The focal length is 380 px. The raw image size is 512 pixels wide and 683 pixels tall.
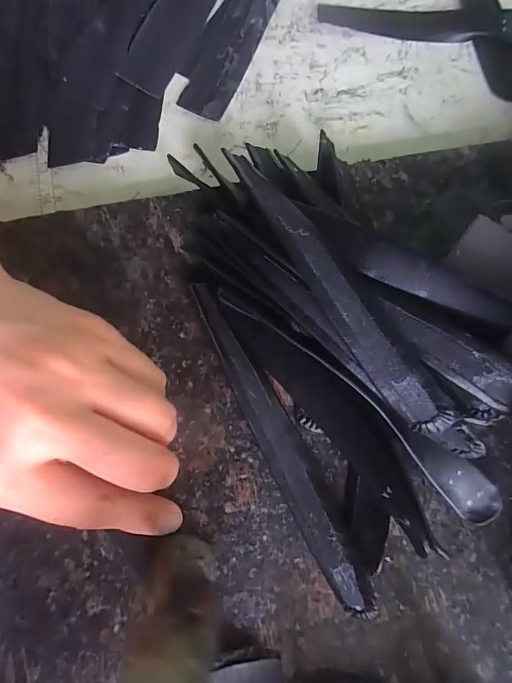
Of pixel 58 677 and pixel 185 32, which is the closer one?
pixel 58 677

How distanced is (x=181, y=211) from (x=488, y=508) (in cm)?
23.5

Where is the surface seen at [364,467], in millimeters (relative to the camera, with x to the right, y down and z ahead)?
(54, 61, 195)

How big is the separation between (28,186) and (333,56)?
253 mm

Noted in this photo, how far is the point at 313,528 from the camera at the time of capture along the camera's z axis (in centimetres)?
19.9

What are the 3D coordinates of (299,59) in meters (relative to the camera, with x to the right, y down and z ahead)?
(0.035, -0.226, 0.286)

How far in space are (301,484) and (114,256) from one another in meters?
0.17

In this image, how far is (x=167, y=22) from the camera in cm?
28.1

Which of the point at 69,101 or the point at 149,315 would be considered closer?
the point at 149,315

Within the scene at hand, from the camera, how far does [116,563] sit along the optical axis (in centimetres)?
20.0

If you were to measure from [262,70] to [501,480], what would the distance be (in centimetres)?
32.3

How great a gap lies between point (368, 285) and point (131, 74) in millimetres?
242

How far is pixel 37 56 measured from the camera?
0.908 feet

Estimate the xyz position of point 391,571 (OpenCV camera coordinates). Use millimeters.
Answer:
(67, 113, 199)

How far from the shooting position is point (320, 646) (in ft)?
0.64

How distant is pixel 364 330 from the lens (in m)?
0.18

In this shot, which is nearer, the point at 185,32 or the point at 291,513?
the point at 291,513

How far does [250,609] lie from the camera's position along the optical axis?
197mm

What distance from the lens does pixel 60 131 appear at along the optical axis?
268 mm

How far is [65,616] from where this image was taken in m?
0.20

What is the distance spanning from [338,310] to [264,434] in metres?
0.08
